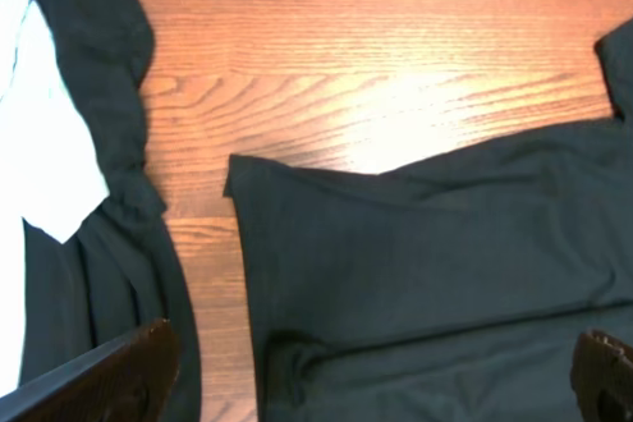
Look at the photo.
left or right from the gripper to the black garment near (436, 267) - right
depth to the black garment near (436, 267) - 38.5 cm
the cloth near (33, 171) ahead of fingertips along the gripper's pointing direction - 21.6 cm
